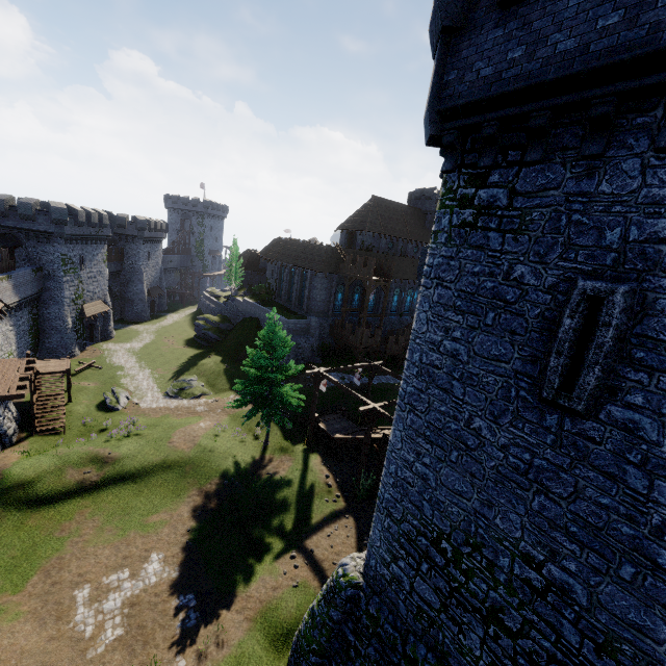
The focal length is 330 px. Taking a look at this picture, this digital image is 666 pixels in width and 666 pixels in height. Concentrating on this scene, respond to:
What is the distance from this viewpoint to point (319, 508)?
21.0 metres

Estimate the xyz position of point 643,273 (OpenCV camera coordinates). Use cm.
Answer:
(513, -99, 550)

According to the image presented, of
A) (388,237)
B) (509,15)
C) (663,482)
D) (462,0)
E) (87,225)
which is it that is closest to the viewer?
(663,482)

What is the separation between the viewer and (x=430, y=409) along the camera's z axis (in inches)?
354

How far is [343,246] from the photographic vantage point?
51562mm

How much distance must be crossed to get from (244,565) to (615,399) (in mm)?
18514

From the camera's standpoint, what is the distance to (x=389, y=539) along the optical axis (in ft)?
34.1

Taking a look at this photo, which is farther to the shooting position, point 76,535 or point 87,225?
point 87,225

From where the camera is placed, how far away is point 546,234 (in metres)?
6.61

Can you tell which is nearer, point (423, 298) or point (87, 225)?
point (423, 298)

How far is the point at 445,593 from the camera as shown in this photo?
881cm

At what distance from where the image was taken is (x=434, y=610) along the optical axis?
359 inches

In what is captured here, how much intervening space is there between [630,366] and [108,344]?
53.3m

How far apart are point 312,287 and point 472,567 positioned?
37.3m

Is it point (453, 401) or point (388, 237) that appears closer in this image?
point (453, 401)

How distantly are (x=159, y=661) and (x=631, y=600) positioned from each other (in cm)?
1585

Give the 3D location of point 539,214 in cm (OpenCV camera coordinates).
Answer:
(415, -237, 670)

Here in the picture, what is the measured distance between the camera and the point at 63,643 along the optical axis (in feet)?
42.9

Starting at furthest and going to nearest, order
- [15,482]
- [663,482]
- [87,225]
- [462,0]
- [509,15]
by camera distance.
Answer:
1. [87,225]
2. [15,482]
3. [462,0]
4. [509,15]
5. [663,482]

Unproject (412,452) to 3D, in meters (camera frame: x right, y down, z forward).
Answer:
(2.28, 3.41, 9.52)

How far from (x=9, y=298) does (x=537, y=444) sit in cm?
4145

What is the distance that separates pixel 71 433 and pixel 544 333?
32325mm

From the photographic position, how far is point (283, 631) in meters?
14.4
